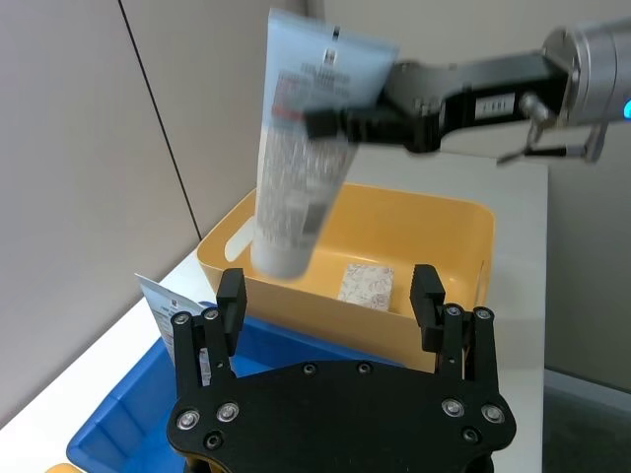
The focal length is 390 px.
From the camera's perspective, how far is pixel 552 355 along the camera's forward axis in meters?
1.089

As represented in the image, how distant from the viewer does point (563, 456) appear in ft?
3.279

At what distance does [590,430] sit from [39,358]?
1298mm

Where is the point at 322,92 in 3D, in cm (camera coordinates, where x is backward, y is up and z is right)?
(-21.7, 8.1, 0.5)

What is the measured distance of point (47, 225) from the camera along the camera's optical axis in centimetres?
39.8

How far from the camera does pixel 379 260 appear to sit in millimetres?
555

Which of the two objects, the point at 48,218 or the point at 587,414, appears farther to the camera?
the point at 587,414

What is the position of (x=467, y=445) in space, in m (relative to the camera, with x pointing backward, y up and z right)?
(-0.094, -0.052, 0.038)

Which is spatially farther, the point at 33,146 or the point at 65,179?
the point at 65,179

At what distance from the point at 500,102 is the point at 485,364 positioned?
147 mm

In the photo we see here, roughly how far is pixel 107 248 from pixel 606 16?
811mm

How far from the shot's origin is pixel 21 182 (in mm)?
366

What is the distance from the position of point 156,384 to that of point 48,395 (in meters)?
0.144

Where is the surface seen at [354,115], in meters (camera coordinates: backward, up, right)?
(-0.207, 0.065, 0.021)

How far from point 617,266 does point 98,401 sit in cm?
100.4

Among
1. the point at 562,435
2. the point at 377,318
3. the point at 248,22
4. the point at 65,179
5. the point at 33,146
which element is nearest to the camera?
the point at 377,318

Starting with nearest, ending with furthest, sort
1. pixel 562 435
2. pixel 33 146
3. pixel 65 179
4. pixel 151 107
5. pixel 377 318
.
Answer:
1. pixel 377 318
2. pixel 33 146
3. pixel 65 179
4. pixel 151 107
5. pixel 562 435

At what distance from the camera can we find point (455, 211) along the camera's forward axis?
1.535ft

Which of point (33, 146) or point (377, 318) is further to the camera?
point (33, 146)

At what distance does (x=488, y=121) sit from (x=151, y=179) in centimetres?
43.3

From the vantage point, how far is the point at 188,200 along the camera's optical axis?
1.948ft

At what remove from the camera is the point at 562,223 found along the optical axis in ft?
2.750

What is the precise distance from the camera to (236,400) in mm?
107
